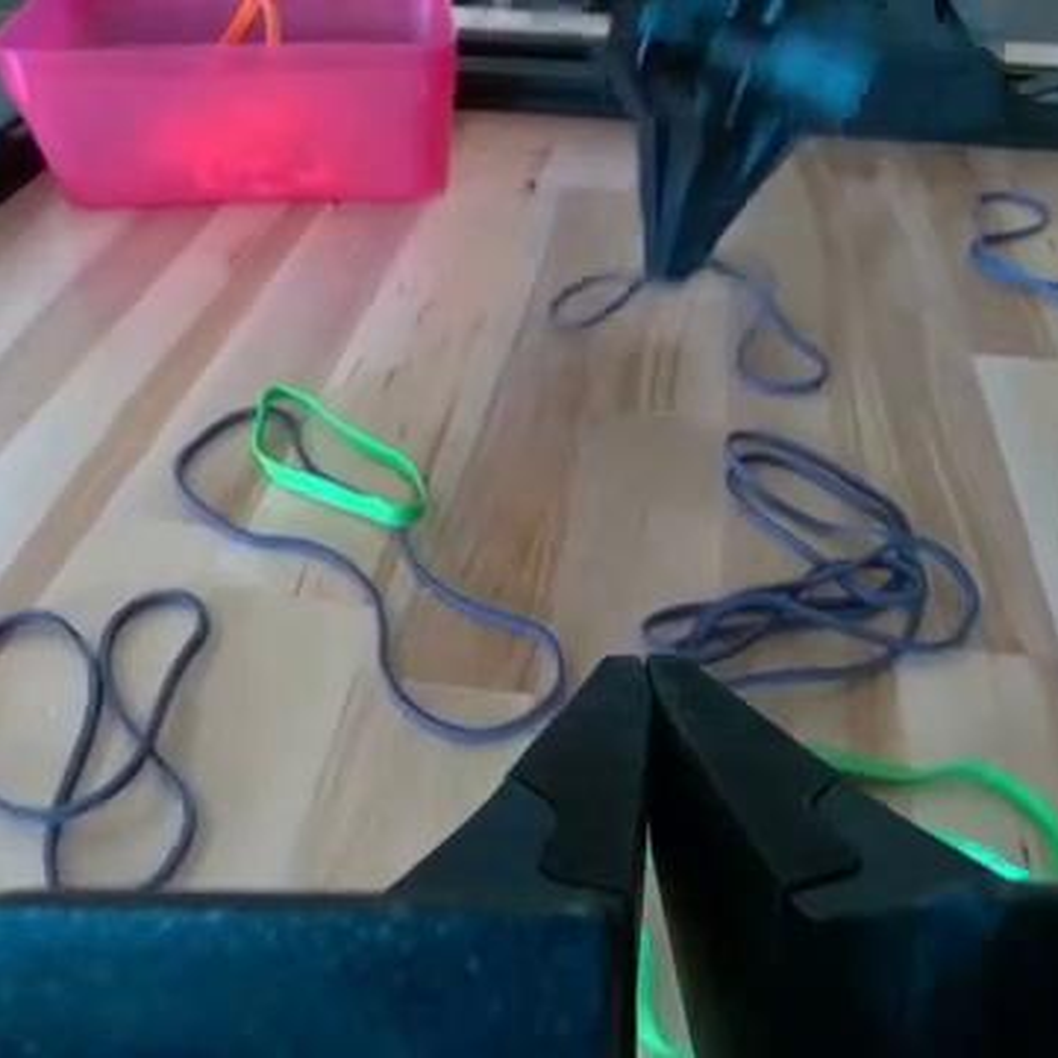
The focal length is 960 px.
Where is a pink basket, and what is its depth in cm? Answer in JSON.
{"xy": [177, 119], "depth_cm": 38.5}
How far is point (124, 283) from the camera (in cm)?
36.7
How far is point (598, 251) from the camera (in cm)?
39.4
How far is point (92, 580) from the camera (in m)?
0.25
